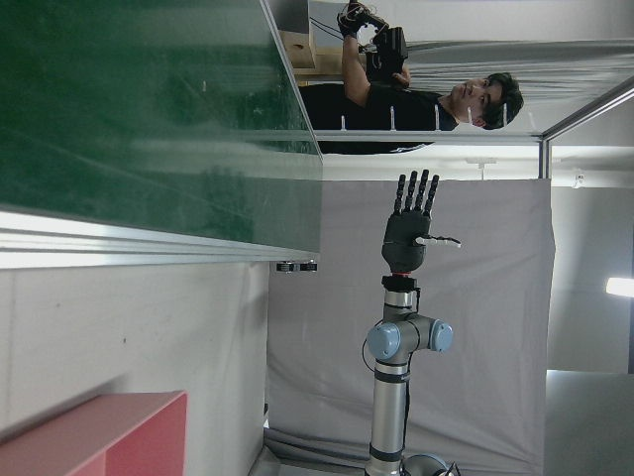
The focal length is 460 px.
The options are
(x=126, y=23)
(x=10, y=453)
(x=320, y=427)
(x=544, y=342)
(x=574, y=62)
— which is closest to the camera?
(x=126, y=23)

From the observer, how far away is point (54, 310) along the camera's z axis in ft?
1.555

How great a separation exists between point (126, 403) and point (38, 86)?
0.464 metres

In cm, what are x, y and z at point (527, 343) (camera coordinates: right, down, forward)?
(68.4, 34.6, 149.5)

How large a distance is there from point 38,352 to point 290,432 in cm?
131.4

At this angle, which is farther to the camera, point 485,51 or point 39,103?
point 485,51

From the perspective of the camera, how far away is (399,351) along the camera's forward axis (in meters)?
1.041

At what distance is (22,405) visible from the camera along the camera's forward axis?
0.430 m

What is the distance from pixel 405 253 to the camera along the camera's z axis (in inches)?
45.80

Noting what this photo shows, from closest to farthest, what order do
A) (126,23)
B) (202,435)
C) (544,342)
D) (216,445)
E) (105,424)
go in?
(126,23) < (105,424) < (202,435) < (216,445) < (544,342)

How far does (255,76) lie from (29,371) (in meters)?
0.359

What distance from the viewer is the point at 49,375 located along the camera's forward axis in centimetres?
46.9

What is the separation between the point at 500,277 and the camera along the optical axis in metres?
1.513

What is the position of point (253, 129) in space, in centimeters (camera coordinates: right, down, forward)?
(-6.4, -10.6, 44.5)

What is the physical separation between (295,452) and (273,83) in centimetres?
138.1

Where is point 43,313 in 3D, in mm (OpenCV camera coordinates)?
(-275, 76, 455)

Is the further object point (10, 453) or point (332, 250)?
point (332, 250)

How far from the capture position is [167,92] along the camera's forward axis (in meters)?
0.245

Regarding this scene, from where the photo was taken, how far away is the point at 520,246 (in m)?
1.507

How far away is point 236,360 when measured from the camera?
118.3 cm

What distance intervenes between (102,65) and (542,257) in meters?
1.556

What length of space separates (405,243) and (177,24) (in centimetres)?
96.9

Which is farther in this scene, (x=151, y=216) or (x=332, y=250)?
(x=332, y=250)
